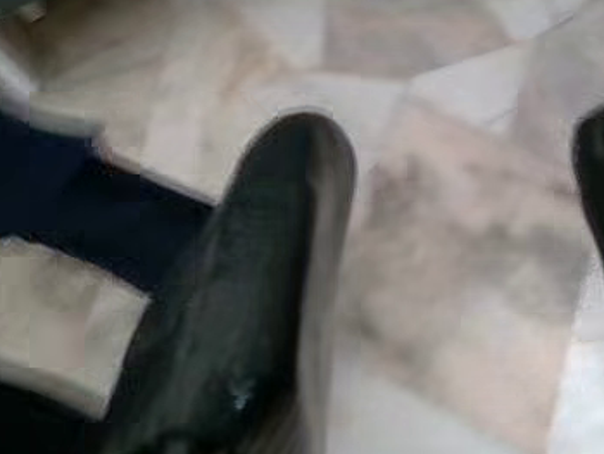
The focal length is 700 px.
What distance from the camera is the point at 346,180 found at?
97 millimetres

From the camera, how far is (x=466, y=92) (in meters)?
0.917

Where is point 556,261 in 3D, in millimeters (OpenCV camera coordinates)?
(284, 38, 761)

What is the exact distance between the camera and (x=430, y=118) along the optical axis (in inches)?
36.34

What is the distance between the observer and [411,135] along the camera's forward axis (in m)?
0.921

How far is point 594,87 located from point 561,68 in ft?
0.177

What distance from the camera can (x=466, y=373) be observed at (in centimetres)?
74.7

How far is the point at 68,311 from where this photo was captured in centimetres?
100.2

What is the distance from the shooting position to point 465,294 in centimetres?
78.8

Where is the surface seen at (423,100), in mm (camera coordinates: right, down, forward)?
(168, -175, 940)

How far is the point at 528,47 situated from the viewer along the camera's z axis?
90.9 cm

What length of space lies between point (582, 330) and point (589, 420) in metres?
0.091

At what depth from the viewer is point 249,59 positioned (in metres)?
1.142

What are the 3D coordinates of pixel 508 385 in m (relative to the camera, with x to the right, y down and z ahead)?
(0.215, 0.164, 0.723)
